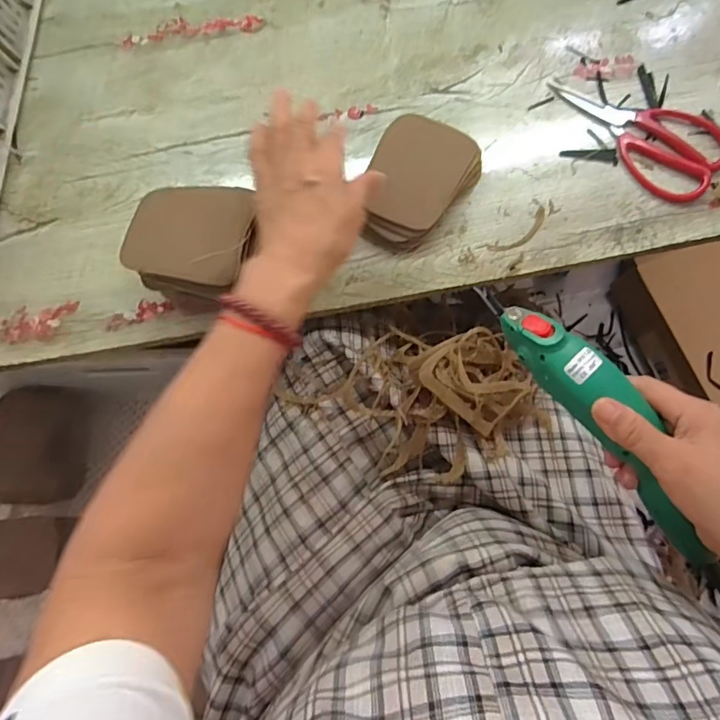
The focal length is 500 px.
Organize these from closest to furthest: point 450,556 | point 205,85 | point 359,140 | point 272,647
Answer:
point 450,556
point 272,647
point 359,140
point 205,85

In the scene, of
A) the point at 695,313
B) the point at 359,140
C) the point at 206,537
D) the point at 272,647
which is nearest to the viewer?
the point at 206,537

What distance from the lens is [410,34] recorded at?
0.531 meters

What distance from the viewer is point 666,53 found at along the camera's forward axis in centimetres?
46.8

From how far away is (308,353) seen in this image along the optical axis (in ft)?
1.599

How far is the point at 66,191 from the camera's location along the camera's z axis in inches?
22.13

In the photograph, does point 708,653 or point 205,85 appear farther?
point 205,85

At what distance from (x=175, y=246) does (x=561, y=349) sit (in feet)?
1.049

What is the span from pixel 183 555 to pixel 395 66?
1.646 ft

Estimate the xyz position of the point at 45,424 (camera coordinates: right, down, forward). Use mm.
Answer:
(-468, 86, 876)

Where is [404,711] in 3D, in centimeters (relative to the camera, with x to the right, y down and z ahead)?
(2.2, 14.1, 22.8)

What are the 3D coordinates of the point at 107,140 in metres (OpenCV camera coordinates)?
(-0.269, -0.244, 0.566)

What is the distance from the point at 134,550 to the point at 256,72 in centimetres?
49.1

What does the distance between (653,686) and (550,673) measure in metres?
0.051

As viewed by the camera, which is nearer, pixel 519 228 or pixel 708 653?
pixel 708 653

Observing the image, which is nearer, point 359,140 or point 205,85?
point 359,140

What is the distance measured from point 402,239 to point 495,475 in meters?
0.226

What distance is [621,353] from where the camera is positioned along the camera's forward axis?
3.002 ft

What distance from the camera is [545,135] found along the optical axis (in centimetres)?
47.6

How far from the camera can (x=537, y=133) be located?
0.478m

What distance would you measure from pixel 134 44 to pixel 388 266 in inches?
16.55

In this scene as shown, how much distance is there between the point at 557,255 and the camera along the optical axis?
1.467 feet

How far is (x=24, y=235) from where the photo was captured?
55.2 centimetres
